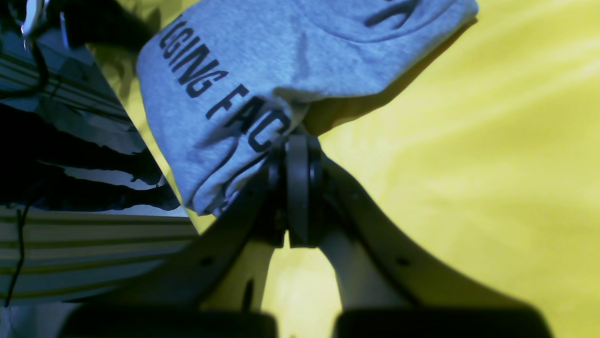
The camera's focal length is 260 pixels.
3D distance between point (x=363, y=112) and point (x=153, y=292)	8.4 inches
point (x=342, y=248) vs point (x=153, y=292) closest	point (x=153, y=292)
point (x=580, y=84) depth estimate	7.1 inches
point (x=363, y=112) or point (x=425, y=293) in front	point (x=425, y=293)
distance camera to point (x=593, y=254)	6.5 inches
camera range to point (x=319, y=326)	8.4 inches
